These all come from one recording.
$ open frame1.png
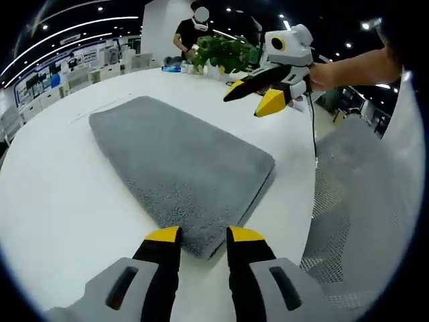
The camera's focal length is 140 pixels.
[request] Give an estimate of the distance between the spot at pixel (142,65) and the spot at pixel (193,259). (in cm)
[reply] 299.1
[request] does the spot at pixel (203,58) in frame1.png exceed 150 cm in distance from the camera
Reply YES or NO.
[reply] NO
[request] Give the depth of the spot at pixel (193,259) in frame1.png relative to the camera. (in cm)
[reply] 11.5
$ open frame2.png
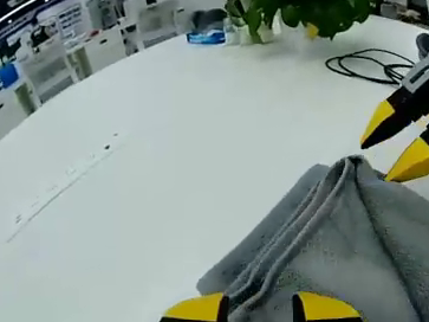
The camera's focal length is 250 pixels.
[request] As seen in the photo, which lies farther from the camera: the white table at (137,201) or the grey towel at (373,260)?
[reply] white table
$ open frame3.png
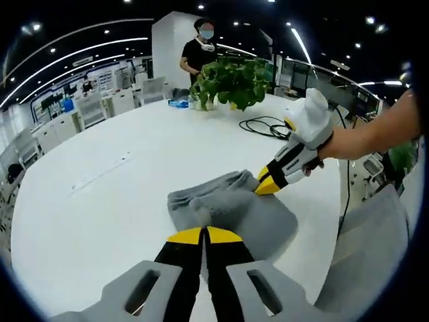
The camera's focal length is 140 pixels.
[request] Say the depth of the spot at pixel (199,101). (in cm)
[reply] 70.9
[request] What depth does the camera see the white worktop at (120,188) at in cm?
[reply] 29.7
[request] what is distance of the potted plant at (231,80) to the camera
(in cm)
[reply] 53.6
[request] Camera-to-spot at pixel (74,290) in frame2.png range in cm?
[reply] 20.9
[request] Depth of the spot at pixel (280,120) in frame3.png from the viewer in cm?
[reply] 68.8
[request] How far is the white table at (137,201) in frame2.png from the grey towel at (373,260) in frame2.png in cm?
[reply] 25.1
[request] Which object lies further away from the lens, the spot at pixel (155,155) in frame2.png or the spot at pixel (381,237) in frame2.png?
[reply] spot at pixel (155,155) in frame2.png
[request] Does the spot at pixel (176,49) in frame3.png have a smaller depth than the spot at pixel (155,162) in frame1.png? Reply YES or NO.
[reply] NO
